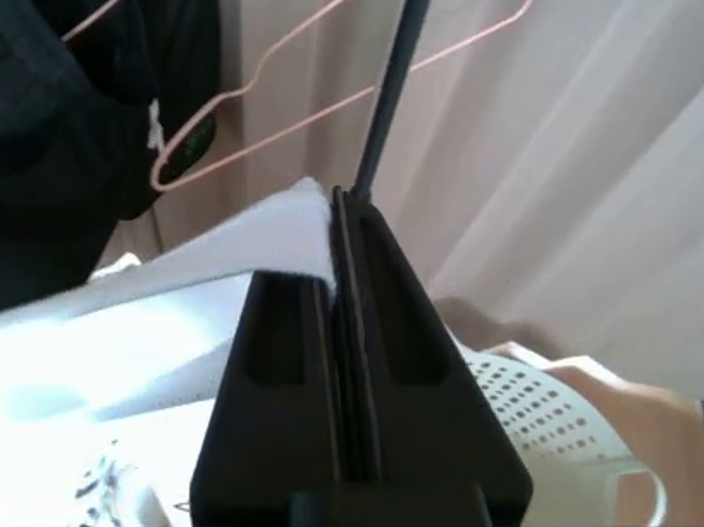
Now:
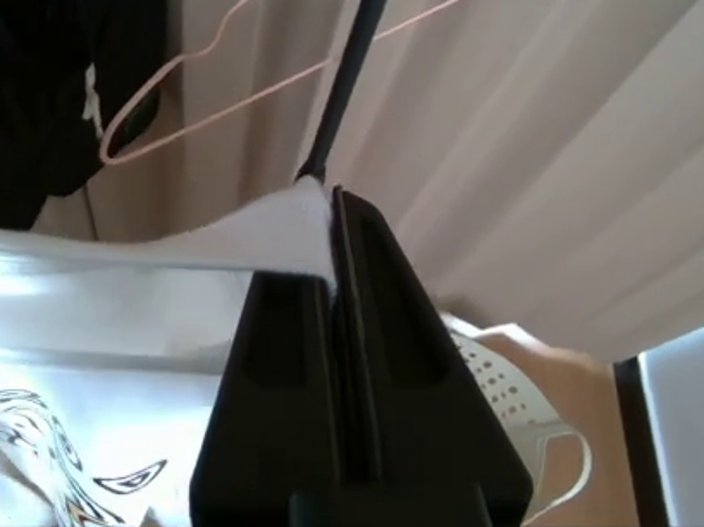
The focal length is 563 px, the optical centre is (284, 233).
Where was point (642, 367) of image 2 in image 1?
out of view
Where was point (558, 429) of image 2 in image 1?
[629, 466]
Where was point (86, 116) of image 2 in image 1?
[151, 145]
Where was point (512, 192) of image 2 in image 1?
[574, 215]
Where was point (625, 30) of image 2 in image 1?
[686, 50]
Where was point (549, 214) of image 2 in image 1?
[617, 238]
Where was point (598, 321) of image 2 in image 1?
[679, 352]
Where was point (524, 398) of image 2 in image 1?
[592, 431]
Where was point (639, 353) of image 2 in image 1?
out of view
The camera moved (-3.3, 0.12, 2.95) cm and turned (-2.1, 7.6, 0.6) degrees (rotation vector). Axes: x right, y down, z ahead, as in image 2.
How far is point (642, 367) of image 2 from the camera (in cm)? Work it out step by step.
Match in image 1: out of view, so can't triangulate
Depth by eye ~ 144.2 cm
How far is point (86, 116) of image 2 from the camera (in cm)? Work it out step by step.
Match in image 1: (151, 145)
Lens distortion: small
Without the rotation = (151, 145) rotated by (2.1, -7.6, -0.6) degrees = (67, 121)
Disparity in x = 67 - 86 = -19 px
Pixels from centre = 67 - 284 = -217 px
Depth = (focal length * move right - pixels from centre * move ahead) / disparity = (563 * (-3.3) - (-217) * 2.95) / (-19) = (-1857.9 - (-640.15)) / (-19) = -1217.75 / (-19) = 64.1 cm
